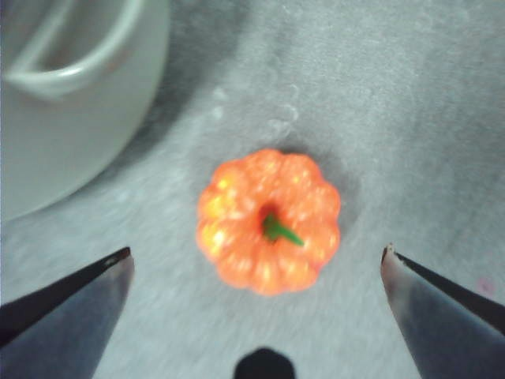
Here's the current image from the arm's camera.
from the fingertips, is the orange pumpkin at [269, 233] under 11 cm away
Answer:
yes
